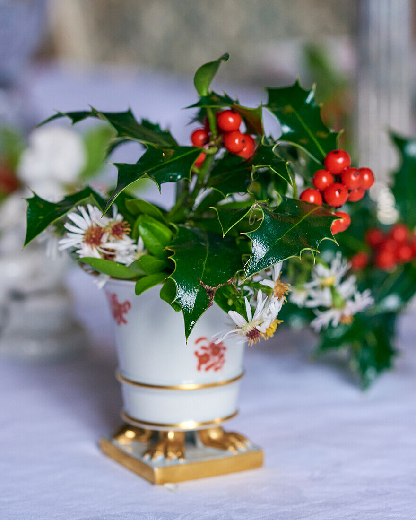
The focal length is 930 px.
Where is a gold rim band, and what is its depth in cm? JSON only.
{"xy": [177, 386], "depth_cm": 33.7}
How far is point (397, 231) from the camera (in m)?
0.443
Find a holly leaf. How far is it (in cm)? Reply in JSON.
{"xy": [124, 126], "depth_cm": 32.9}
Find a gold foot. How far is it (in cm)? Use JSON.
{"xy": [223, 440], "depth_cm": 35.2}
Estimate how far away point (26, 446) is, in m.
0.369
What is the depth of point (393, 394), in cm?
42.8
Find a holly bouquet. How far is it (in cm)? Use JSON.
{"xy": [222, 213], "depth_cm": 30.8}
